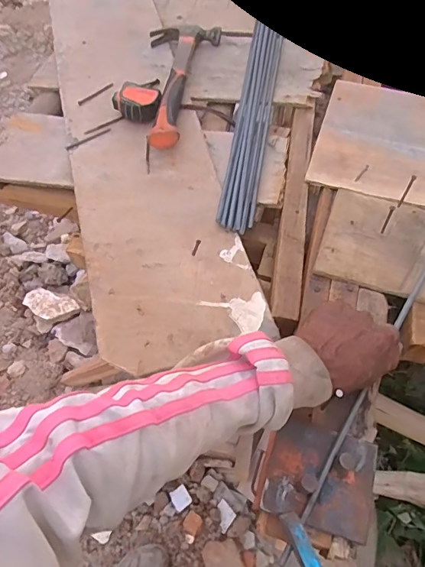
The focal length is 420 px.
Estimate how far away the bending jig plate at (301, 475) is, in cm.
39.6
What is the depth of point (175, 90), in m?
0.689
